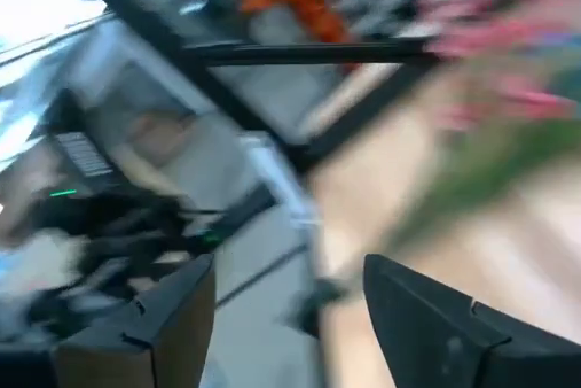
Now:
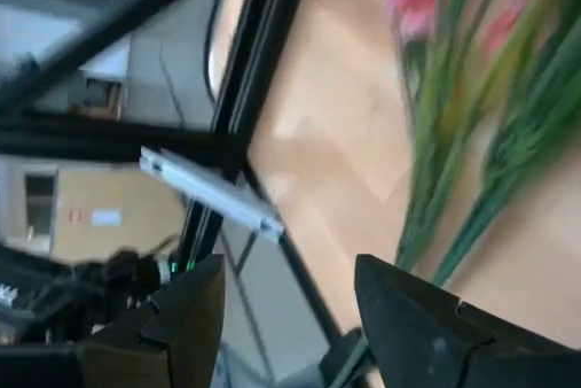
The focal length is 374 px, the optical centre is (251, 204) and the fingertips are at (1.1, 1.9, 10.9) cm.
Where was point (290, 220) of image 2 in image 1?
[328, 221]
